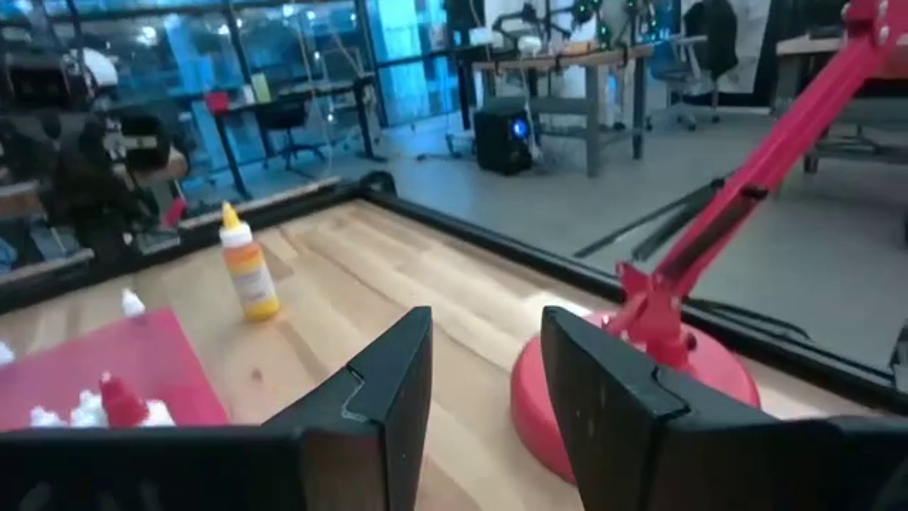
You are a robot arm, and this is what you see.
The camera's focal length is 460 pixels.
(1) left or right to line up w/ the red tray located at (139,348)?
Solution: left
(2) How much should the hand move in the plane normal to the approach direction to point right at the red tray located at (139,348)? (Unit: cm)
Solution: left: 25.7 centimeters, down: 13.9 centimeters
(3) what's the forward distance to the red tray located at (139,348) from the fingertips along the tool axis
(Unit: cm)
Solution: 21.6 centimeters
